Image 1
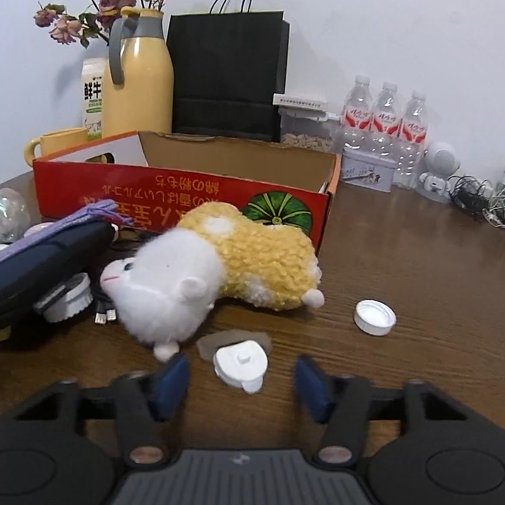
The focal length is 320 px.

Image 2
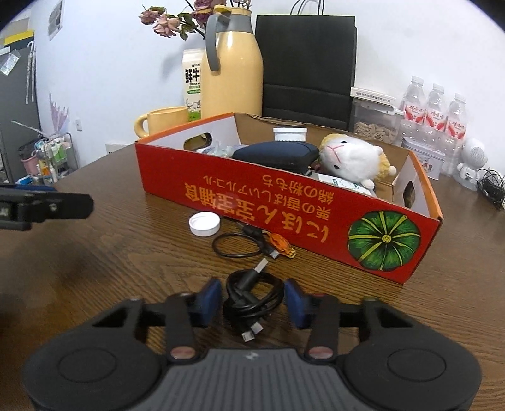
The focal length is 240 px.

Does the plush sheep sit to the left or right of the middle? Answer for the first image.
left

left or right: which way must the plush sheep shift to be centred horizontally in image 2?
left

